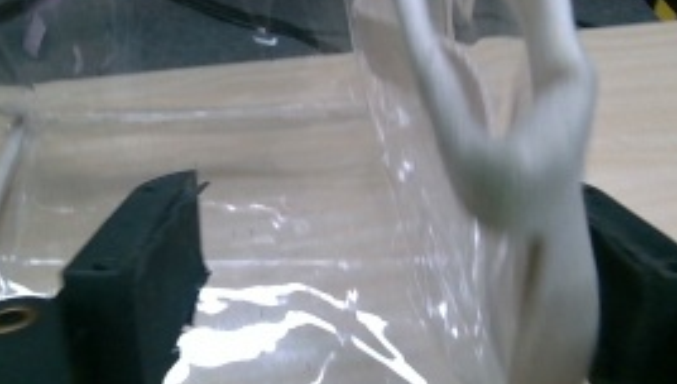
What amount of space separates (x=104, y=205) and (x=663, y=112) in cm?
32.3

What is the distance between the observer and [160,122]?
1.019 ft

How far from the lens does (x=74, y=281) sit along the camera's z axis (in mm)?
67

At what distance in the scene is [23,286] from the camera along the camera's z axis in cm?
25.0

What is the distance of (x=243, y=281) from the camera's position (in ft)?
0.82

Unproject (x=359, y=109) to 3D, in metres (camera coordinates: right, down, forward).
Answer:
(0.012, -0.048, 0.321)

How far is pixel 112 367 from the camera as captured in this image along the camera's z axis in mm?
69

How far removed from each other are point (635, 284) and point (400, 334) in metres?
0.17

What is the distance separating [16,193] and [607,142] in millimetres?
325

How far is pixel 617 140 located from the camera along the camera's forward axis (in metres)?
0.32

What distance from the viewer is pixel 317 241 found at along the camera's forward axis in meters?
0.27

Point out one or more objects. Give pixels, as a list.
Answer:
- white handle strap (521, 170)

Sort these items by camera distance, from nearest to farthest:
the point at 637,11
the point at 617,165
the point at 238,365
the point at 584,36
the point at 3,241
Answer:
1. the point at 238,365
2. the point at 3,241
3. the point at 617,165
4. the point at 584,36
5. the point at 637,11

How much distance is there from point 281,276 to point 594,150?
18.9 cm

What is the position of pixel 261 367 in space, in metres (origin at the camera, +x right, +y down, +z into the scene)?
(-0.032, 0.073, 0.228)

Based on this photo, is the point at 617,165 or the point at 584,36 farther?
the point at 584,36

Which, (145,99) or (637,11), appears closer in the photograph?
(145,99)

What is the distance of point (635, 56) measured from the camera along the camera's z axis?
14.28 inches
